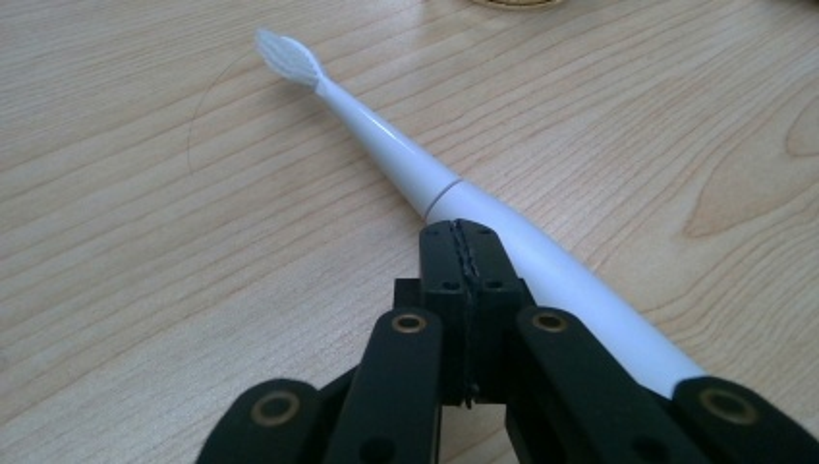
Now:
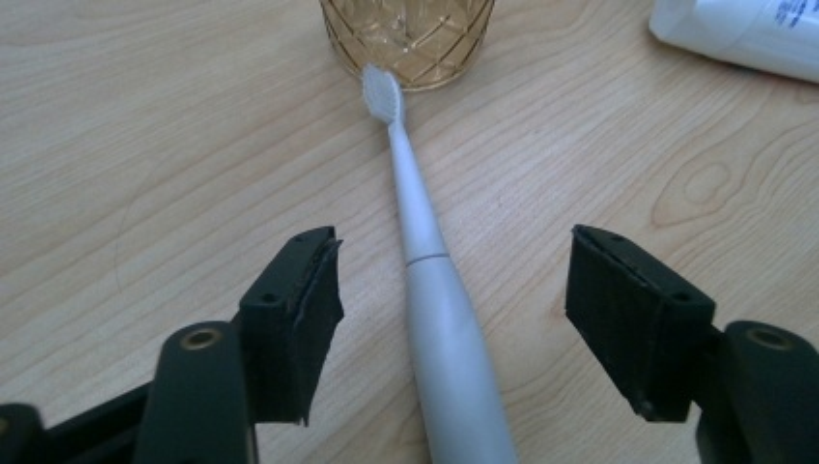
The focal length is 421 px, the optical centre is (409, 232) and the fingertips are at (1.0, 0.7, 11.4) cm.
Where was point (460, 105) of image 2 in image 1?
[566, 26]
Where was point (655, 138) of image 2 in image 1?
[761, 85]
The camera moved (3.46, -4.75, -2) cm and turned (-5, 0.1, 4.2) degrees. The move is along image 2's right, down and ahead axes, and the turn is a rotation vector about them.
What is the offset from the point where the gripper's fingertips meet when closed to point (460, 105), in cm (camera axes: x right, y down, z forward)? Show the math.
Same point in image 1: (566, 26)
Lens distortion: small
Corrected for the turn = (566, 26) rotated by (5, -0.1, -4.2) degrees = (555, -33)
Parallax in y = -33 - 105 = -138 px
Pixels from centre = -33 - 232 = -265 px
Depth = (focal length × move down - pixels from centre × move ahead) / parallax = (421 × (-4.75) - (-265) × (-2)) / (-138) = (-1999.75 - 530) / (-138) = -2529.75 / (-138) = 18.3 cm
Right of the camera = (x - centre x) × depth / focal length = (460 - 409) × 18.3 / 421 = 2.2 cm
Down from the camera = (y - centre y) × depth / focal length = (105 - 232) × 18.3 / 421 = -5.5 cm
From the fingertips = (right, down, depth) - fingertips = (2.2, -5.5, 18.3) - (1.0, 0.7, 11.4) = (1.2, -6.2, 6.9) cm
Is that point where the fingertips would close? no
